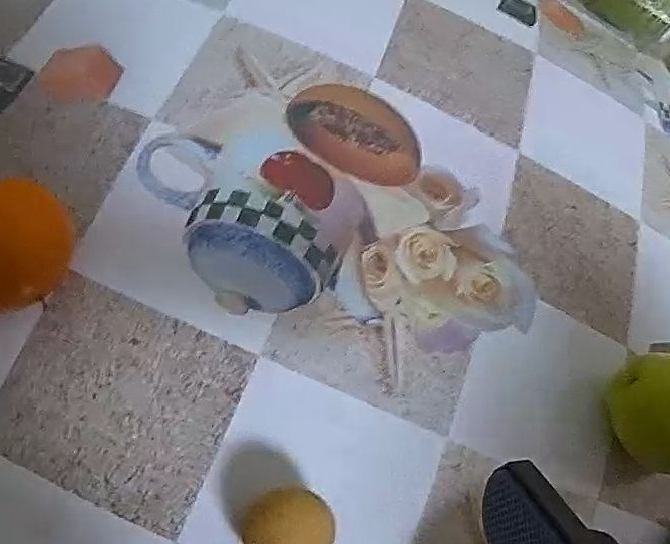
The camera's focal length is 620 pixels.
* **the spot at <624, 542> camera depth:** 194 millimeters
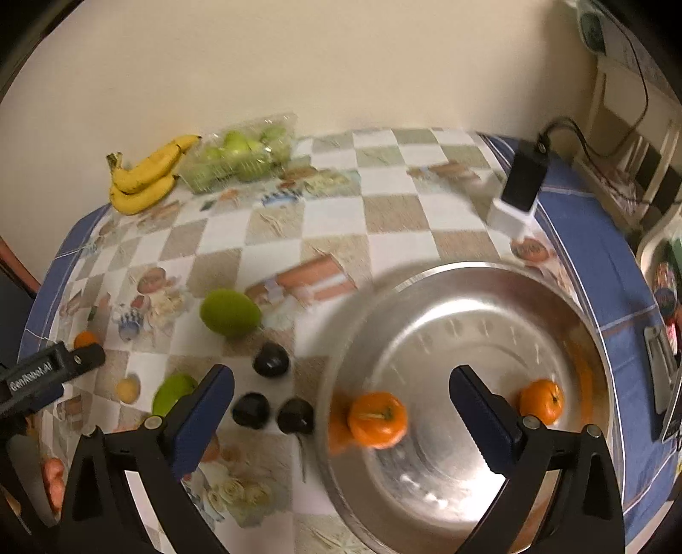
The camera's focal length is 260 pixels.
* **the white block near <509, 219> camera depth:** 222 millimeters
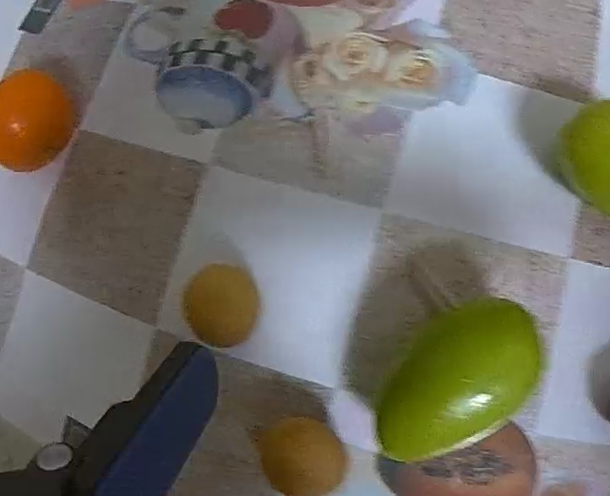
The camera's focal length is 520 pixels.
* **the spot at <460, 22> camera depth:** 183 millimeters
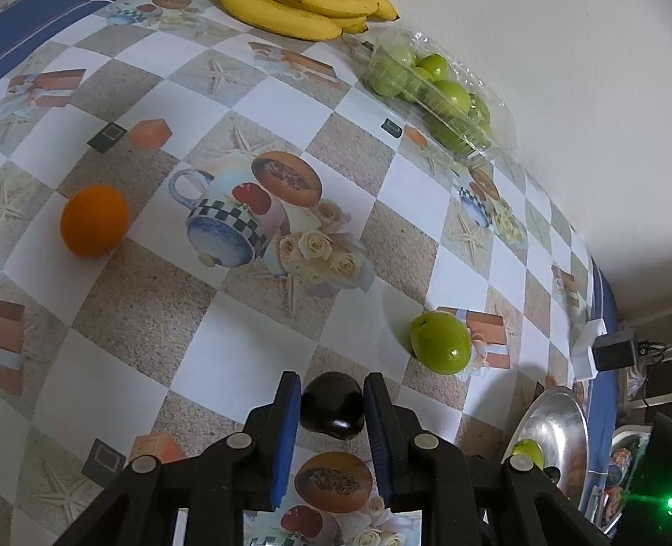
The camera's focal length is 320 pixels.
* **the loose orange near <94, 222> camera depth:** 118 millimeters
